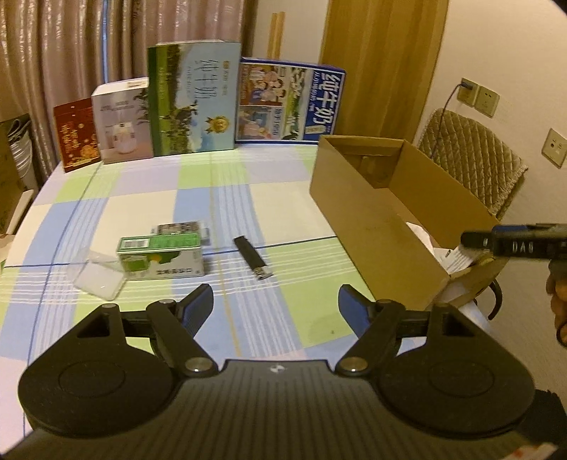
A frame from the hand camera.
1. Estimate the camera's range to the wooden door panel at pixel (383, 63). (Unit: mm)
711mm, roughly.
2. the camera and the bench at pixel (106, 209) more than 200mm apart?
yes
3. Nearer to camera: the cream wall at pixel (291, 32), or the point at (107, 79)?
The cream wall at pixel (291, 32) is nearer the lens.
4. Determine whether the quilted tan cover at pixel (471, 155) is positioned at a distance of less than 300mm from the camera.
no
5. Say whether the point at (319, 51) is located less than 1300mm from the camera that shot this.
yes
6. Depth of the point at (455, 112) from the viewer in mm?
The depth is 745mm.
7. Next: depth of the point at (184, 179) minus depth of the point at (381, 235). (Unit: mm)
Around 204mm deeper.
